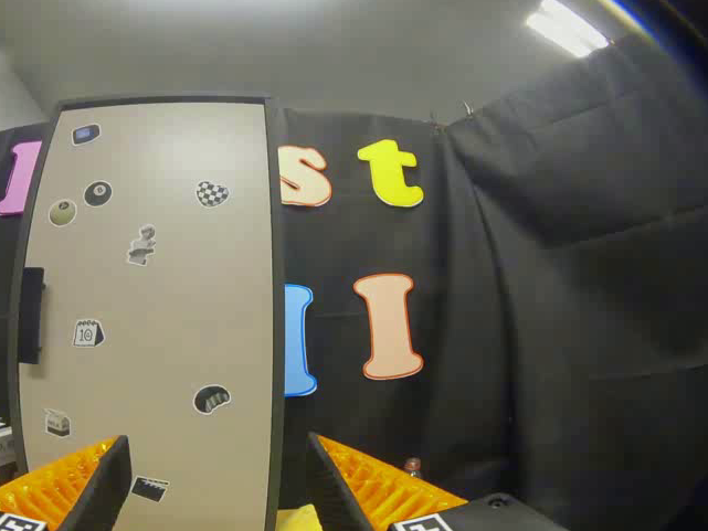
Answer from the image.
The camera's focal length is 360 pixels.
From the camera's point of view, which is nearer: the spot at (55, 210) or the spot at (304, 275)?
spot at (55, 210)
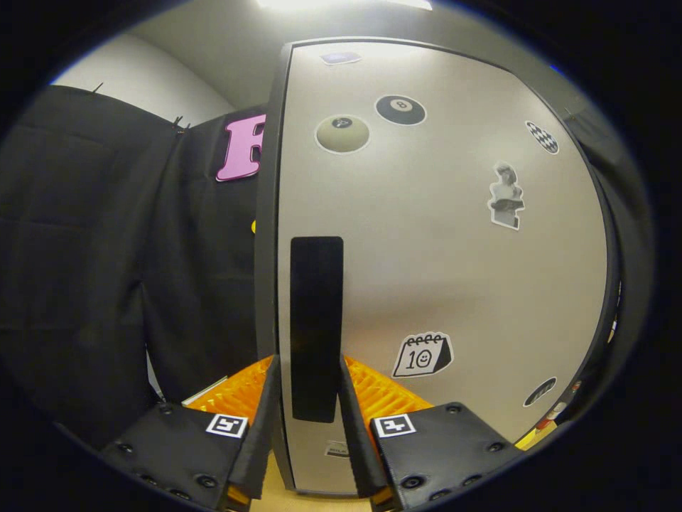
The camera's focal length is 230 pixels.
From the camera's point of view, which is nearer: the spot at (174, 354) or the spot at (438, 258)?
spot at (438, 258)
